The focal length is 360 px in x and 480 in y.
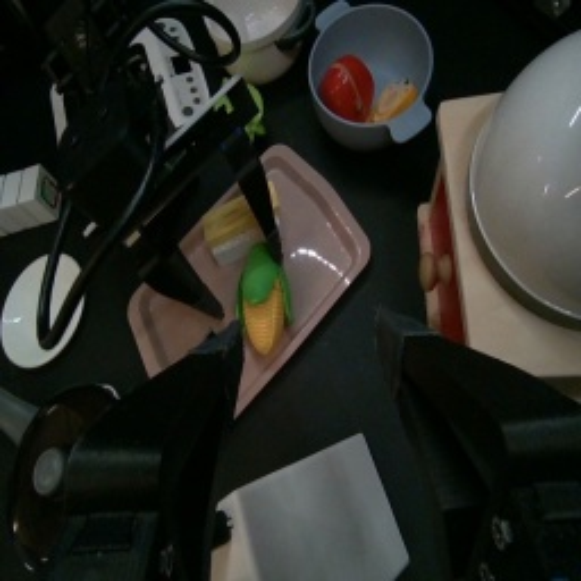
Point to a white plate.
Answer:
(32,296)

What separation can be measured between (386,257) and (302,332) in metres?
0.099

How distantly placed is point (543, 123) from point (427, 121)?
0.143 metres

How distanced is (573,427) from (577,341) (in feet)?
0.541

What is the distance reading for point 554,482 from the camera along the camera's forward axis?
7.2cm

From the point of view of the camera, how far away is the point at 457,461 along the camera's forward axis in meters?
0.107

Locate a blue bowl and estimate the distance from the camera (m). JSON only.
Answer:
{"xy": [384, 57], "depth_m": 0.377}

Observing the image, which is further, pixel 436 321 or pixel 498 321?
pixel 436 321

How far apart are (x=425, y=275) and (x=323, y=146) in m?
0.177

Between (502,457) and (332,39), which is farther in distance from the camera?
(332,39)

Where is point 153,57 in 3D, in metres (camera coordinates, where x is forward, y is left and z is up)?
(0.430, 0.166, 0.214)

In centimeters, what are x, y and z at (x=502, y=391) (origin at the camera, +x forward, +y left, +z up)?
(8.3, -5.0, -1.8)

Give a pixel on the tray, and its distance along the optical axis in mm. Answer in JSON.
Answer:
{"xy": [316, 228], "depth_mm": 366}

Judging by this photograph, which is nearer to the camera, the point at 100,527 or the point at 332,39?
the point at 100,527

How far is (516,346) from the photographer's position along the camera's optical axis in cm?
20.6

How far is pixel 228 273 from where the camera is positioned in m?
0.372

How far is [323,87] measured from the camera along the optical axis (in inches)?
13.92

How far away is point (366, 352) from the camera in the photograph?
320mm

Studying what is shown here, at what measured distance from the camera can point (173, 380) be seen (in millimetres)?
99

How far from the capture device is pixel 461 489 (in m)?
0.104

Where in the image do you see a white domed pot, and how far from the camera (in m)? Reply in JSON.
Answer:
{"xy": [534, 137], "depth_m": 0.182}
